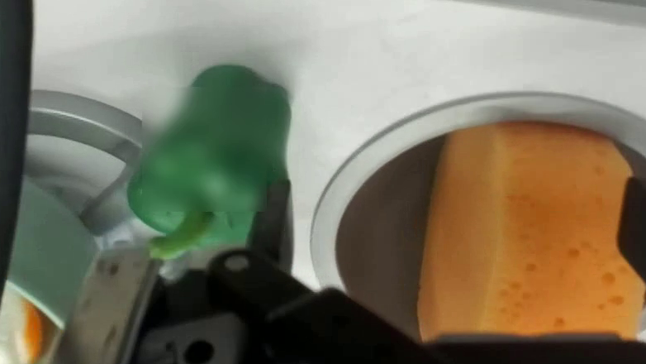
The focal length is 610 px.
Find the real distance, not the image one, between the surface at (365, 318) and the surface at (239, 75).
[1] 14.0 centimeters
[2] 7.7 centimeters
[1]
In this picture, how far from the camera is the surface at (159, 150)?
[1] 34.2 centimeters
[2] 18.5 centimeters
[2]
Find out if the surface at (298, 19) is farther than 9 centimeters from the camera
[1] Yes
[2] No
[1]
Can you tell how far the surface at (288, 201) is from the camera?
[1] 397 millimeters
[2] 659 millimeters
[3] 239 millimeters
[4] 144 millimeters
[4]
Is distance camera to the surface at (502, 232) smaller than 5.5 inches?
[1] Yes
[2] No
[2]
